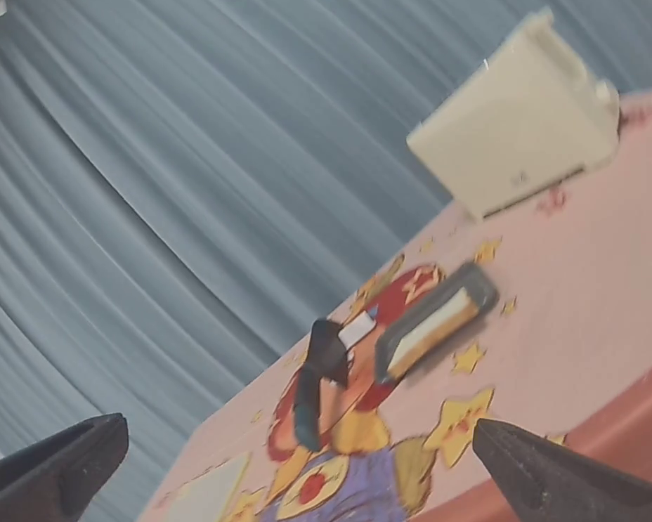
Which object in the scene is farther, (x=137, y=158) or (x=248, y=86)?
(x=137, y=158)

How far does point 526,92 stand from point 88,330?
1.957m

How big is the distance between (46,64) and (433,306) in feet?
5.943

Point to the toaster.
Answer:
(514,119)

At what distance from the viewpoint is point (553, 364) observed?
21.4cm

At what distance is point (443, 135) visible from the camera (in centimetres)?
42.8

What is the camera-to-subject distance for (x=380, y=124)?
3.624ft

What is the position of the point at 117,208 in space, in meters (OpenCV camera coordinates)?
(-0.851, -0.211, 1.346)

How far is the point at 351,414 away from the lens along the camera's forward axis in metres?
0.382

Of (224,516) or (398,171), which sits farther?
(398,171)

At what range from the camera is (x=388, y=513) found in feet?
0.741

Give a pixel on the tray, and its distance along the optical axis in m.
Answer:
(434,320), 0.336 m

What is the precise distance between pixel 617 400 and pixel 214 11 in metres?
1.407

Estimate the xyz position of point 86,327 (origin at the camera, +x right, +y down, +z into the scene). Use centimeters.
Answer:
(-118.7, 34.6, 159.4)

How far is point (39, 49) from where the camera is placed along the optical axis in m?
1.188

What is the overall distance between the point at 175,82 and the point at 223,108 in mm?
220

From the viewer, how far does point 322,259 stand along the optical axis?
50.37 inches

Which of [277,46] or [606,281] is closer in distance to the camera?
[606,281]

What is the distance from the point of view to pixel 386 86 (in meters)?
1.067
